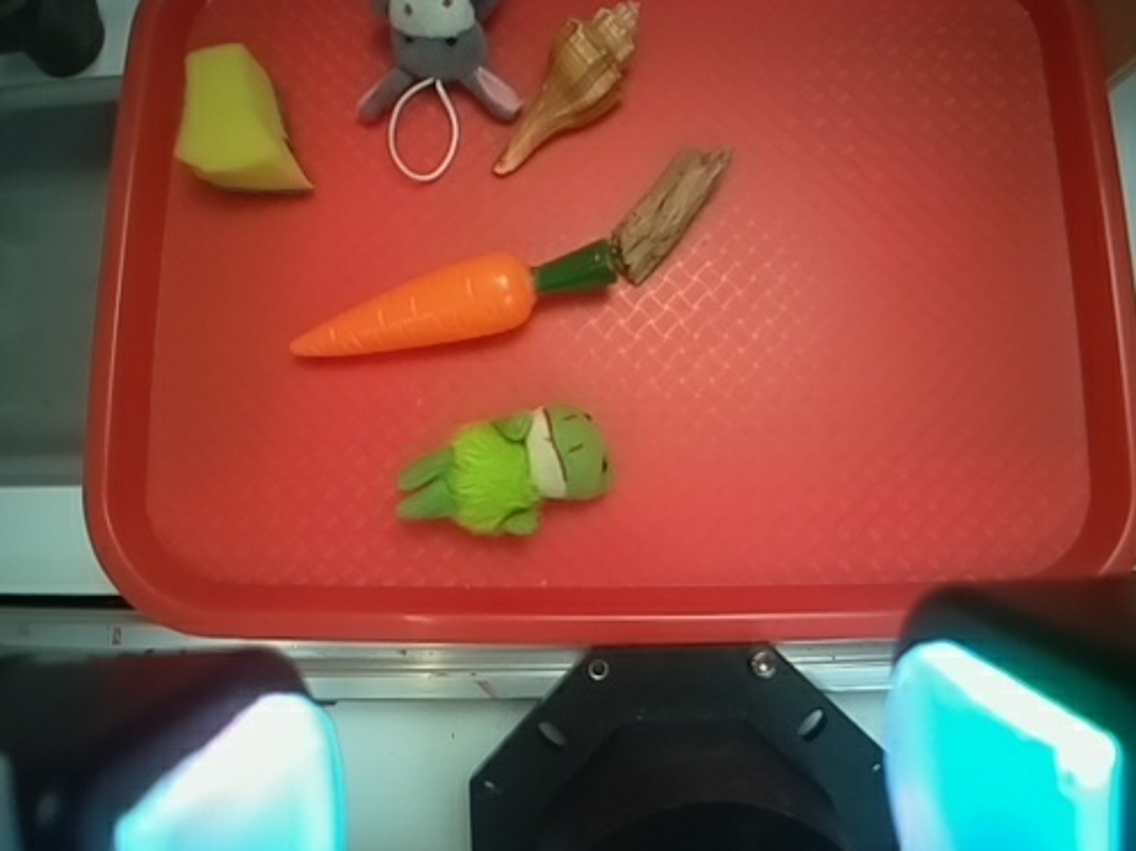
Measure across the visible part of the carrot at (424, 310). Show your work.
Actual size: about 12.6 cm
Edge pixels: (291, 344), (612, 264)
Apparent size = sqrt((612 - 291)^2 + (344 - 264)^2) = 331 px
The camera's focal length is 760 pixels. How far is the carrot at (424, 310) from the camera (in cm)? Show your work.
Distance from the camera = focal length * actual size / apparent size = 760 * 12.6 / 331 = 28.9 cm
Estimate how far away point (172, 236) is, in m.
0.304
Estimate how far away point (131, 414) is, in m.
0.290
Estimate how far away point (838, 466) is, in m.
0.296
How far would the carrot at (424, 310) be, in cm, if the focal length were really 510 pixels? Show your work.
Distance from the camera = focal length * actual size / apparent size = 510 * 12.6 / 331 = 19.4 cm
